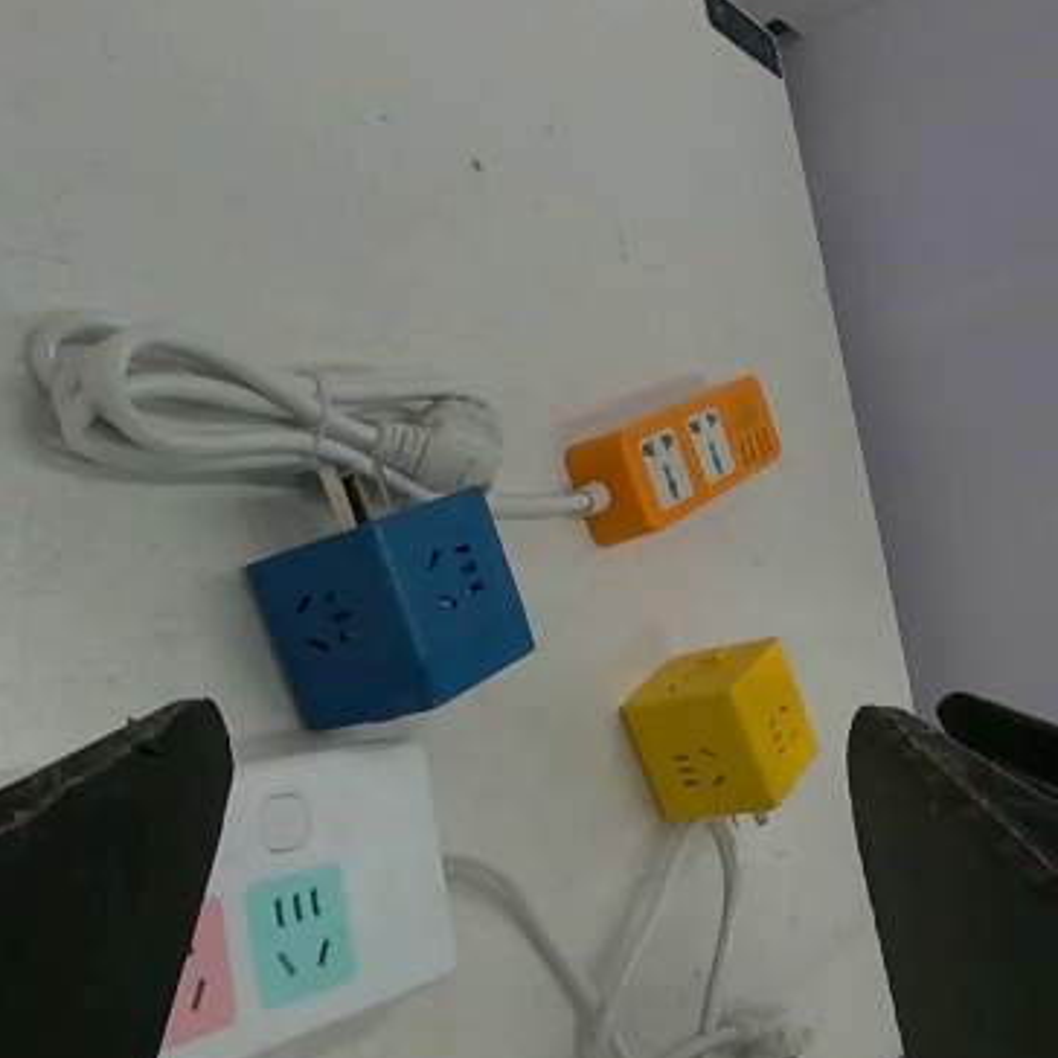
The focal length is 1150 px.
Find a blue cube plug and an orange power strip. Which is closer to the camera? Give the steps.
Blue cube plug: at (393, 617), depth ≈ 33.8 cm
Orange power strip: at (664, 466), depth ≈ 52.7 cm
Depths: 33.8 < 52.7
Closer to the camera: blue cube plug
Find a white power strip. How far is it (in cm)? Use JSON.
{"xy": [321, 925], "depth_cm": 32.7}
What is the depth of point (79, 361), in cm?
31.1
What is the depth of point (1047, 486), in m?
0.790
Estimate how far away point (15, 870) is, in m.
0.096
